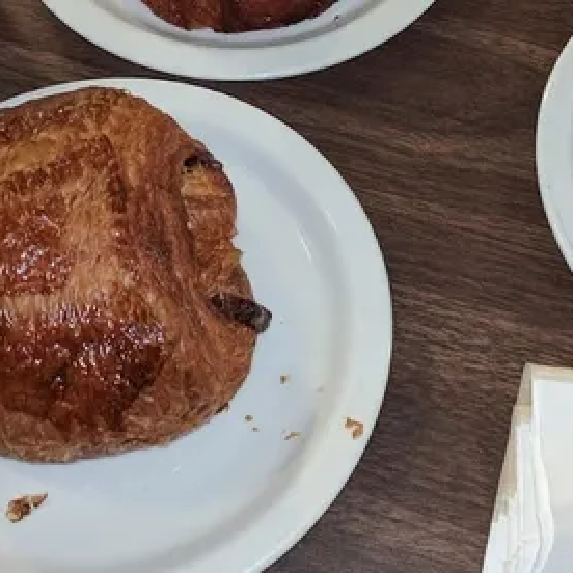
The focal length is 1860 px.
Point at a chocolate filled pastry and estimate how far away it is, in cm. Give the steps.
Position in the image: (79, 279)
Edges: (38, 100), (117, 449)
Apparent size = sqrt((117 - 38)**2 + (449 - 100)**2) = 358 px
True size ~ 9.8 cm
Depth = focal length * true size / apparent size = 1860 * 9.8 / 358 = 50.9 cm
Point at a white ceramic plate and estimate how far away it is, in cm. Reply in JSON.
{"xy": [117, 499], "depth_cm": 52.9}
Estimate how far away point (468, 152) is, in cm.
59.8
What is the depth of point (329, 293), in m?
0.564
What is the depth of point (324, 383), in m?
0.547
